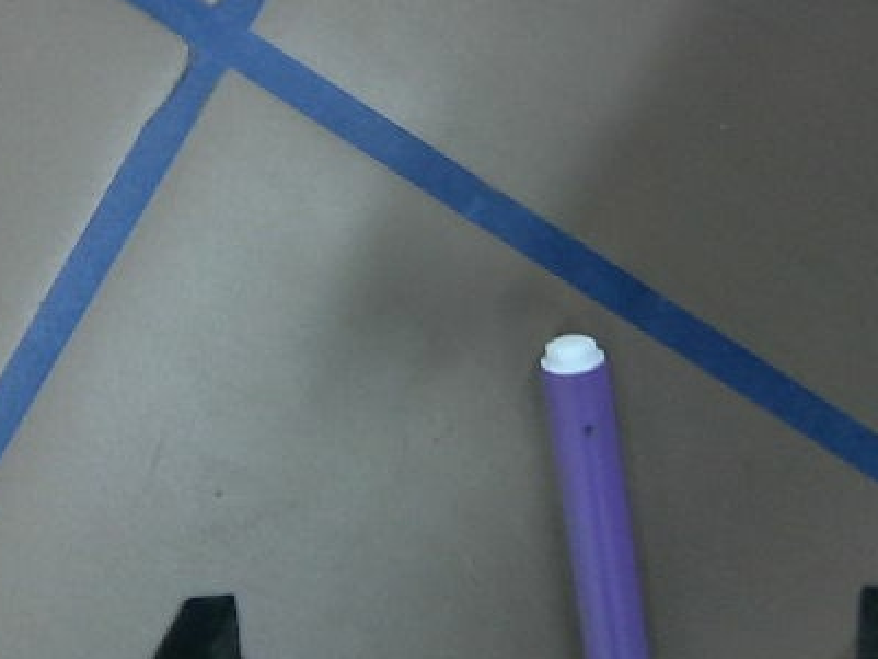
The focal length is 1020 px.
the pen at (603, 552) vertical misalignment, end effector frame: Down by 2.6 centimeters.
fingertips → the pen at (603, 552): 8.9 centimeters.
